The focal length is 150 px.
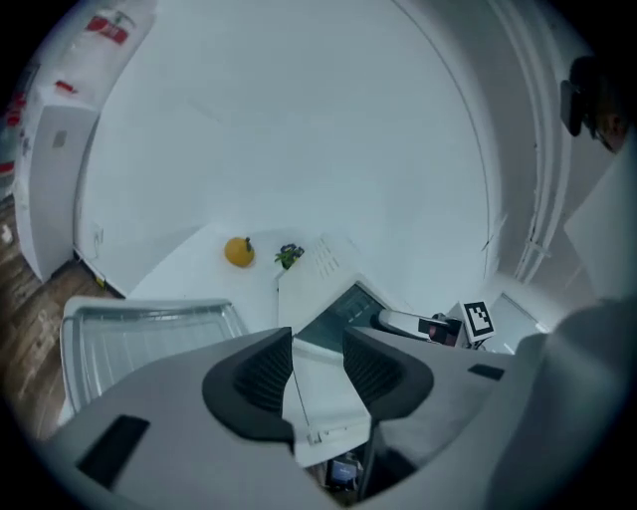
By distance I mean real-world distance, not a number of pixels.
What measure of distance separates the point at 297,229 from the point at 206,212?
34.0 cm

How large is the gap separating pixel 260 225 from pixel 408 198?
2.176 feet

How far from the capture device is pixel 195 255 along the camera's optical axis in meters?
0.342

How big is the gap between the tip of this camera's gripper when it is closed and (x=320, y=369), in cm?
36.2

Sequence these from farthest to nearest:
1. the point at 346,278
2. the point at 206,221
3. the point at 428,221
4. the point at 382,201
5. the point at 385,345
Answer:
1. the point at 428,221
2. the point at 382,201
3. the point at 206,221
4. the point at 346,278
5. the point at 385,345

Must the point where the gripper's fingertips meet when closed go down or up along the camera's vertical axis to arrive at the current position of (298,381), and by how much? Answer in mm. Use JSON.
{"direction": "down", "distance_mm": 235}

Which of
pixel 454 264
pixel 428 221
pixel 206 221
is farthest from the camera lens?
pixel 454 264

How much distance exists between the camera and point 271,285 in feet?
1.708

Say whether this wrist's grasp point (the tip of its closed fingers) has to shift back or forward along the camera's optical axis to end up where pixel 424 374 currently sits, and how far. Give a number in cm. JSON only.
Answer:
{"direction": "back", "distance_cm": 6.5}

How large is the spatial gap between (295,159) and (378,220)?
1.399 ft

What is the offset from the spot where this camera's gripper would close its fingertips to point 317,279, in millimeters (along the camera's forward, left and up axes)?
(256, 8, -7)

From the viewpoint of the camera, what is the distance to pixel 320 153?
0.463 m

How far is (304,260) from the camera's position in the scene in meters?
0.491

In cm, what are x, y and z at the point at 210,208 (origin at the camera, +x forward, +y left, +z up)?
(45.5, 37.5, 16.3)

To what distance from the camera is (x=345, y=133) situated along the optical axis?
1.456 ft

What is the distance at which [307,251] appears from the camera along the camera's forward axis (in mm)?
516

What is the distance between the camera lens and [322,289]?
1.070ft

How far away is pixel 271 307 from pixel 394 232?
63.7 centimetres

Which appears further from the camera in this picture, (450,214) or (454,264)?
(454,264)

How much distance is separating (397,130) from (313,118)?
34.8 centimetres

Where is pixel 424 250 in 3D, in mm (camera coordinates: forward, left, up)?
(807, -657, 27)

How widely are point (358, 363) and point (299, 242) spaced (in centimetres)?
52.7

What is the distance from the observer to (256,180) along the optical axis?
0.457 m

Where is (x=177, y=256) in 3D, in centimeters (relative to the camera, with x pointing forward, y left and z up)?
(29.1, 34.0, -0.4)

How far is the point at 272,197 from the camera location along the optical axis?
19.52 inches

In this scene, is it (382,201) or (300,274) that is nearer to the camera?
(300,274)

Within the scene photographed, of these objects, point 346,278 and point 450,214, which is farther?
point 450,214
